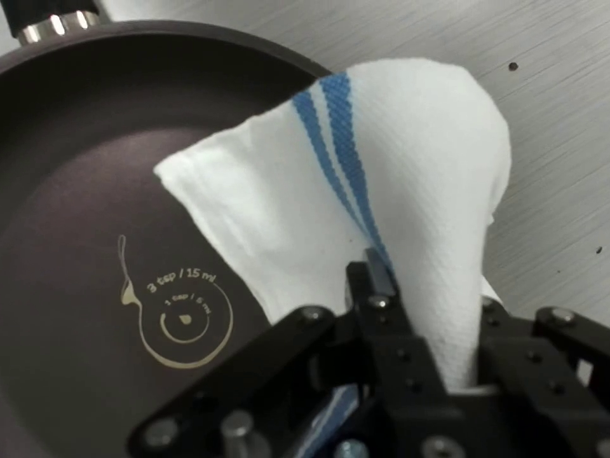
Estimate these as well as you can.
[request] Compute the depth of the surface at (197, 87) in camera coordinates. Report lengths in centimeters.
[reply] 26.9
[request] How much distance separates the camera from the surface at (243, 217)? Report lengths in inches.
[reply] 7.1
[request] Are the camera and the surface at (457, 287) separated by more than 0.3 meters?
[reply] no
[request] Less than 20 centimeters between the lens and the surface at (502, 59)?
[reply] no
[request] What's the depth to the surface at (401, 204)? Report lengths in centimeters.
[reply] 13.1
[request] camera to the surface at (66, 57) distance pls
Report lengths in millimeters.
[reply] 235
